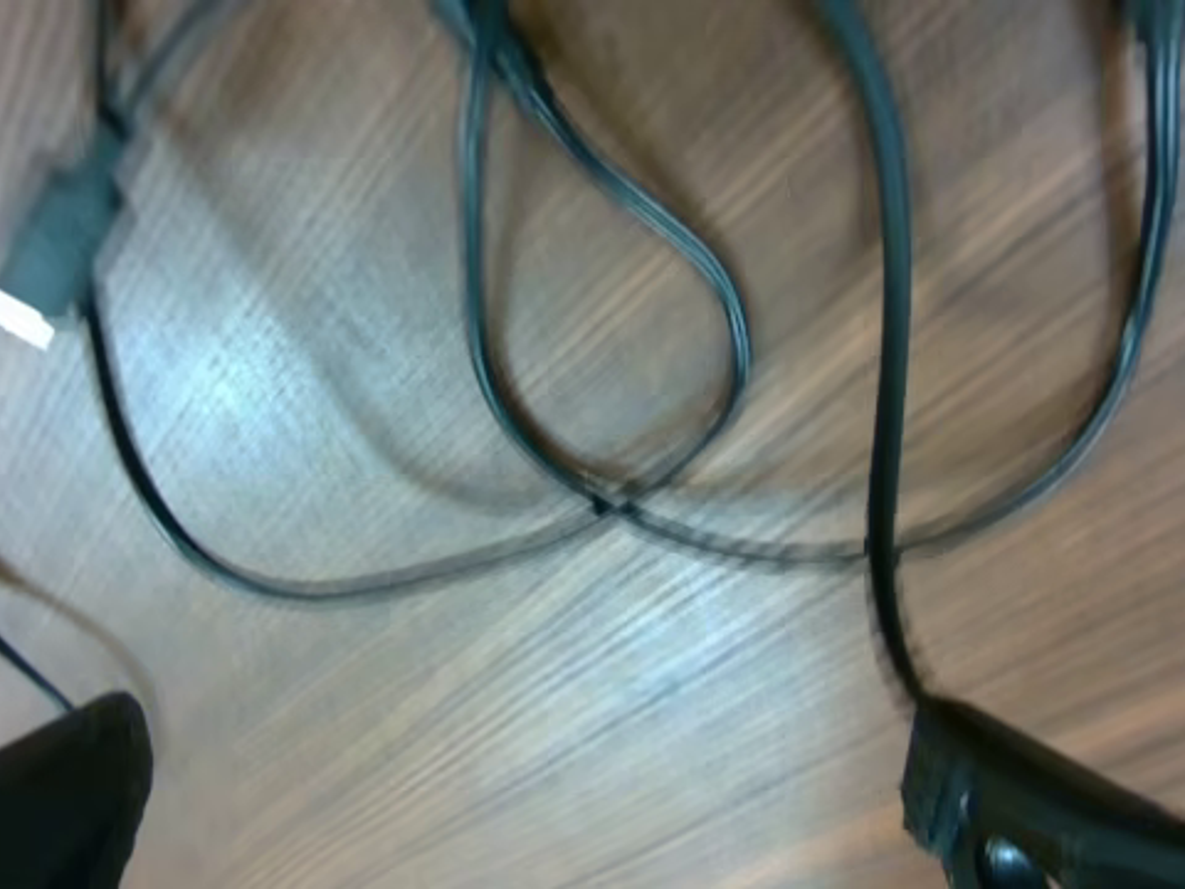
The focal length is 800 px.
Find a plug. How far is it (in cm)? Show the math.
Location: (40, 285)
Edge pixels: (28, 210), (100, 248)
Apparent size = √((100 - 28)² + (248 - 210)²) = 81 px
Physical size ≈ 1.5 cm
Depth = focal length × physical size / apparent size = 800 × 1.5 / 81 = 14.8 cm
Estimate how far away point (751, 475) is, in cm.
15.4
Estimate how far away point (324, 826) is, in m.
0.258
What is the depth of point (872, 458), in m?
0.147
